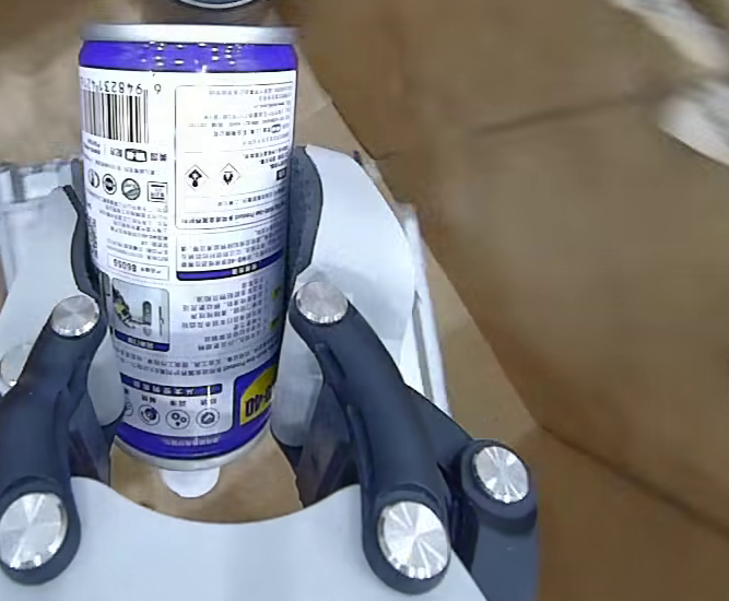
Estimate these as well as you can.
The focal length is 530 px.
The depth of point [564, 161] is 134 mm.
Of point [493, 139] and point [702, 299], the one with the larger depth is point [493, 139].
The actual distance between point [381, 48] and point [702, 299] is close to 107 mm.
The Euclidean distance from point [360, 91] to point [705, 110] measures 125 mm.
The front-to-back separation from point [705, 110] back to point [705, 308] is 35 mm.
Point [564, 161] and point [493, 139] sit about 24 mm from each other.
